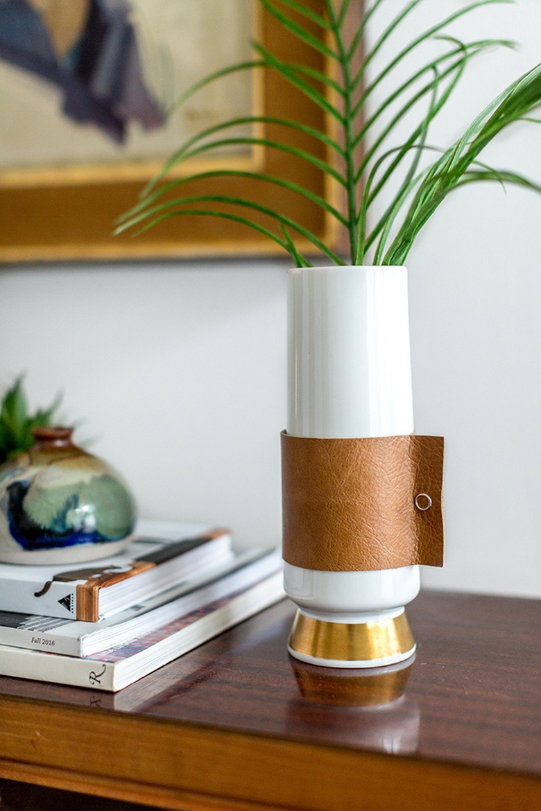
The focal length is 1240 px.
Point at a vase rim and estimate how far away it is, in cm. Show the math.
Position in the image: (346, 267)
Edge pixels: (288, 270), (406, 267)
Size in pixels = sqrt((406 - 288)**2 + (270 - 267)**2) = 118 px
Physical size ~ 7.3 cm
Distance = focal length * physical size / size in pixels = 1240 * 7.3 / 118 = 76.7 cm
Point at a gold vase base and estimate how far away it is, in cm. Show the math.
Position in the image: (351, 642)
Edge pixels: (290, 642), (415, 642)
Size in pixels = 415 - 290 = 125 px
Physical size ~ 8.0 cm
Distance = focal length * physical size / size in pixels = 1240 * 8.0 / 125 = 79.4 cm
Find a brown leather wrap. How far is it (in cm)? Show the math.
Position in the image: (363, 502)
Edge pixels: (283, 504), (442, 500)
Size in pixels = sqrt((442 - 283)**2 + (504 - 500)**2) = 159 px
Physical size ~ 10.0 cm
Distance = focal length * physical size / size in pixels = 1240 * 10.0 / 159 = 78.0 cm
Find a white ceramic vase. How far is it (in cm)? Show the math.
Position in the image: (349, 405)
Edge pixels: (349, 266), (355, 665)
Size in pixels = sqrt((355 - 349)**2 + (665 - 266)**2) = 399 px
Physical size ~ 25.1 cm
Distance = focal length * physical size / size in pixels = 1240 * 25.1 / 399 = 78.0 cm
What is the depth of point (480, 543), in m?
1.00
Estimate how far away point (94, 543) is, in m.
0.87
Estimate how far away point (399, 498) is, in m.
0.78
